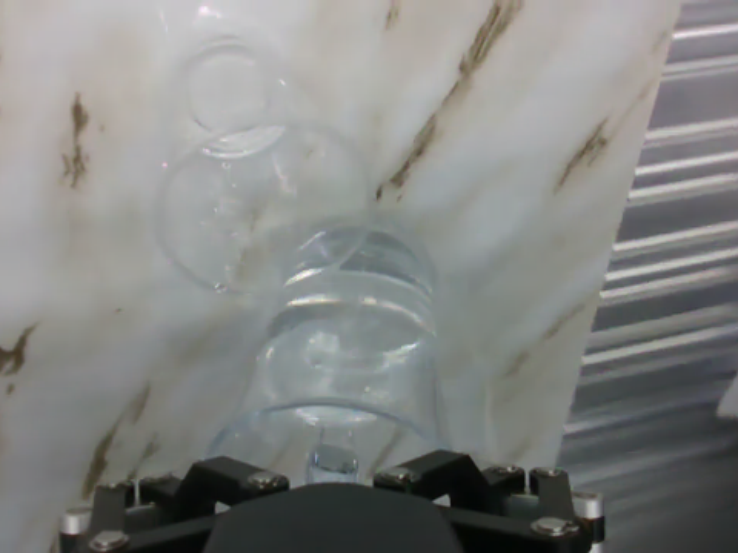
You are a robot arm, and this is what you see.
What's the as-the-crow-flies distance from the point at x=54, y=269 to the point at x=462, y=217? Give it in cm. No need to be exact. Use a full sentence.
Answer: The 3D distance between the point at x=54, y=269 and the point at x=462, y=217 comes to 21 centimeters.
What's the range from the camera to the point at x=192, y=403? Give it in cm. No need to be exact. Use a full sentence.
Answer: The range from the camera to the point at x=192, y=403 is 41 centimeters.
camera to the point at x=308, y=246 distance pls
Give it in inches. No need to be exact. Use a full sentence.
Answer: From the lens, the point at x=308, y=246 is about 14 inches away.
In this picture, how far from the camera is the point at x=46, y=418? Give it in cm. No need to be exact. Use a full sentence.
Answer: The z-distance from the camera to the point at x=46, y=418 is 39 centimeters.
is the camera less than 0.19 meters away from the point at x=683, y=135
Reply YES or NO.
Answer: NO
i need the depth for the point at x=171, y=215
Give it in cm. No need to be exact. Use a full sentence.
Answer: From where the picture was taken, the point at x=171, y=215 is about 33 centimeters away.
